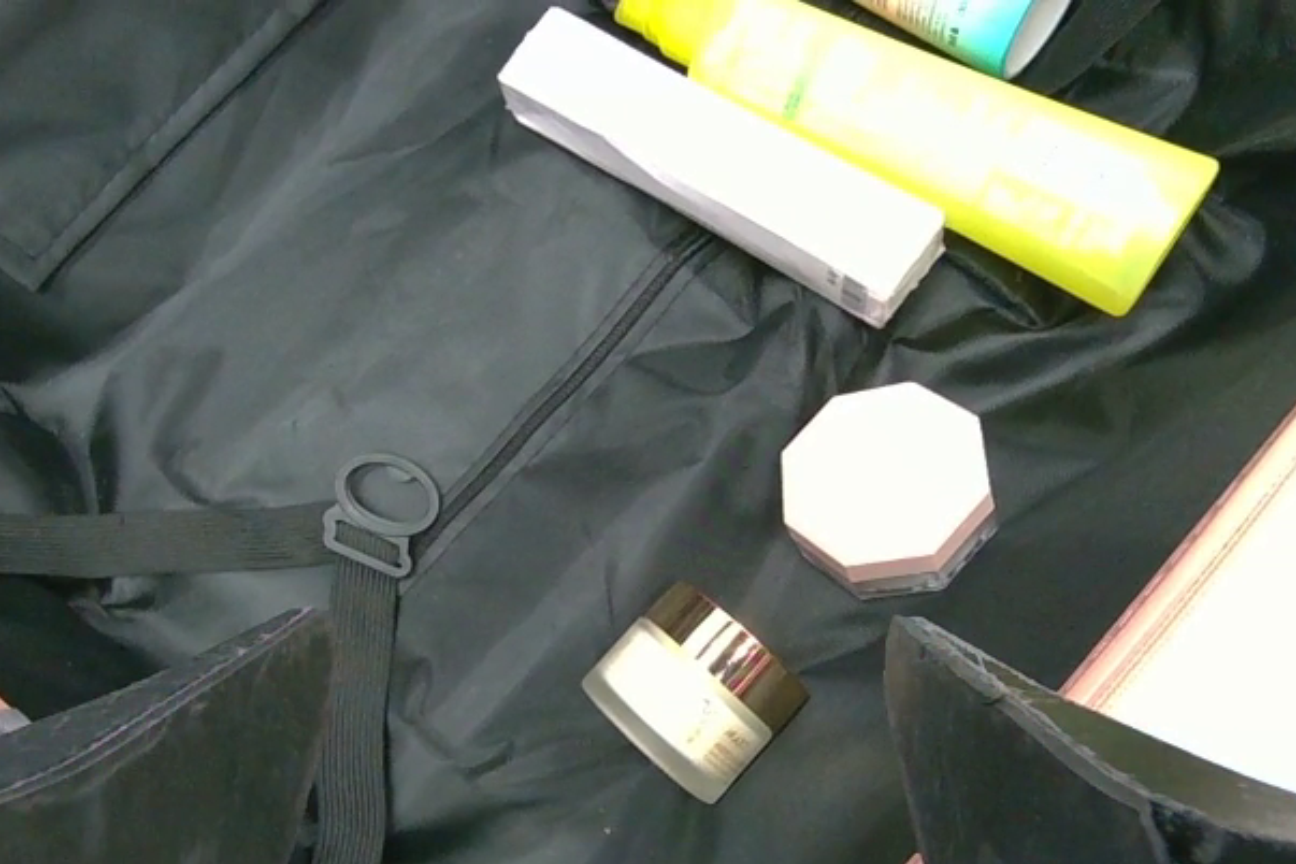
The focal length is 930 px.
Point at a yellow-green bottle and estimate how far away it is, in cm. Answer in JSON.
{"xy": [1058, 188], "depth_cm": 27.1}
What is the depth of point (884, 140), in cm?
29.4
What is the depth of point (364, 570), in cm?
33.9
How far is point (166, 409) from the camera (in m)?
0.365
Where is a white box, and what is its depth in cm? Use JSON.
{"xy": [800, 205], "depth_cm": 30.1}
